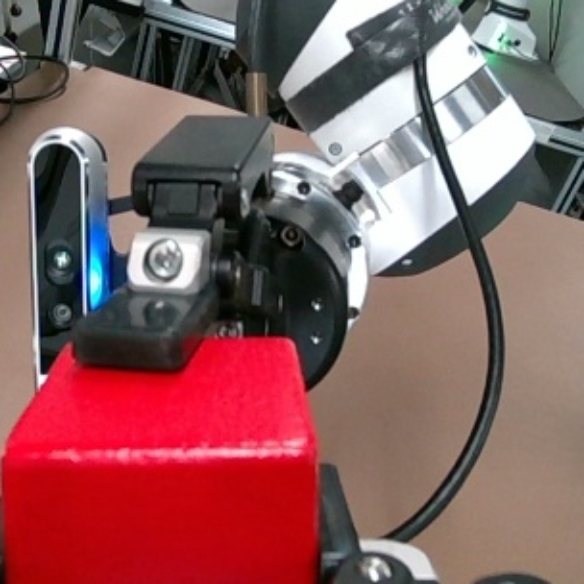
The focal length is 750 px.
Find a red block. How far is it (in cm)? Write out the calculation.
Position in the image: (164, 490)
Edge pixels: (2, 506), (317, 506)
Span in the image = 317 - 2 = 315 px
Real span ≈ 4.6 cm
Distance = focal length × real span / span in the image = 750 × 4.6 / 315 = 11.0 cm
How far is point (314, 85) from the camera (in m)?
0.364
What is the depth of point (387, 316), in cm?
92.1
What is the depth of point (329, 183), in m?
0.353
